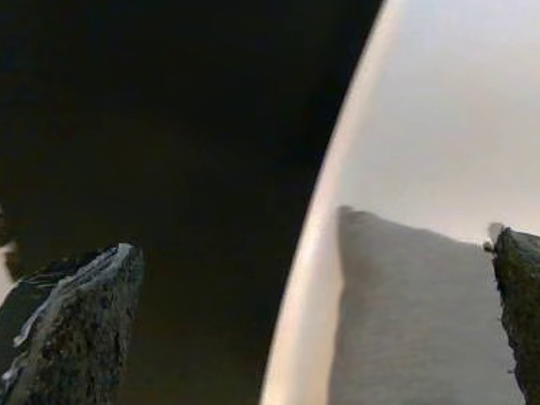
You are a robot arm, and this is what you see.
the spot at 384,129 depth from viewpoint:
509 millimeters
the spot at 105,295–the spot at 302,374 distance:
391 millimeters
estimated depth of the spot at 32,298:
74 millimeters
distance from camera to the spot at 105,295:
86 millimeters
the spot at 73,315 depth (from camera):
74 millimeters
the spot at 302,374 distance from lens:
454 millimeters
